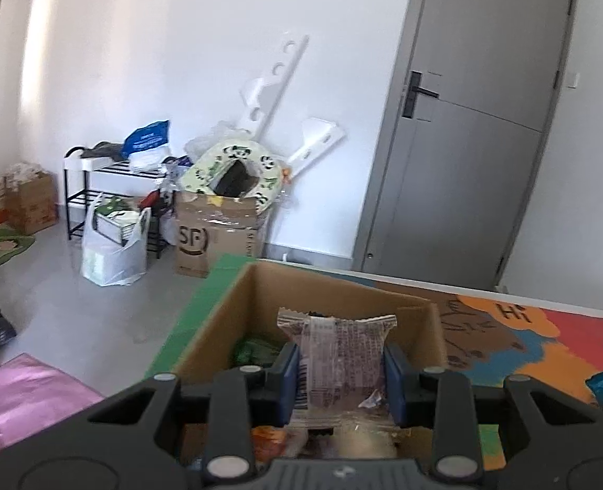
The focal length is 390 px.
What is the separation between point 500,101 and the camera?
1.706 metres

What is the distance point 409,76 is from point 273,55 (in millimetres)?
661

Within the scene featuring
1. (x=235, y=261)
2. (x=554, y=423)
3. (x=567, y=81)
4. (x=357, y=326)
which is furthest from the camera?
(x=567, y=81)

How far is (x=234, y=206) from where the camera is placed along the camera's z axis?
1693 mm

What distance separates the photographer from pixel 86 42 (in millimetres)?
1770

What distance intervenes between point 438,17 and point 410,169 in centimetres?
80.3

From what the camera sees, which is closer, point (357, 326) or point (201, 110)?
point (357, 326)

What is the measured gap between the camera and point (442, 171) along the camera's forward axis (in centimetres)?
188.6

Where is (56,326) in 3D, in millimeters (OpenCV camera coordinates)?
(-1035, 323, 1384)

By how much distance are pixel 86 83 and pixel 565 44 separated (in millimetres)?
2623

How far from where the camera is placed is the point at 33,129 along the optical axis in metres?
1.993

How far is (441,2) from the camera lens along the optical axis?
155.3cm

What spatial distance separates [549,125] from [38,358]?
258.4cm

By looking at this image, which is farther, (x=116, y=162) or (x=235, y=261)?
(x=116, y=162)

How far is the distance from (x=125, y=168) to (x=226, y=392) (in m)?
2.048

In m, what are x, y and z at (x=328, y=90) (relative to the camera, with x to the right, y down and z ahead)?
(0.119, -0.748, 1.786)

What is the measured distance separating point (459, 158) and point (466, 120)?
0.671ft

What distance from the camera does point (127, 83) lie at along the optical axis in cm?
185.1

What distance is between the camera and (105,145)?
191.2 centimetres

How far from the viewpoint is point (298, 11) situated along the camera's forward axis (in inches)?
64.77

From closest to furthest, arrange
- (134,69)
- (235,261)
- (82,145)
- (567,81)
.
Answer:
1. (235,261)
2. (567,81)
3. (134,69)
4. (82,145)

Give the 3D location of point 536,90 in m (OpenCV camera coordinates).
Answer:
(1.195, -0.824, 1.654)

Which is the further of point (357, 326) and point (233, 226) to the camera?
point (233, 226)
